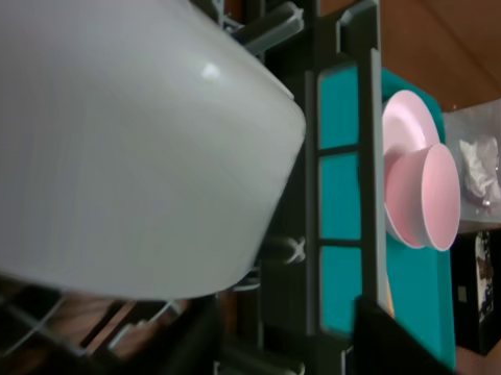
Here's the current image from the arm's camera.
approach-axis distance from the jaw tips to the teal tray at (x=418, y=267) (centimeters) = 28.3
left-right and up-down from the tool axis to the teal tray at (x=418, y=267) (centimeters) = right: 17.0; down: 21.6
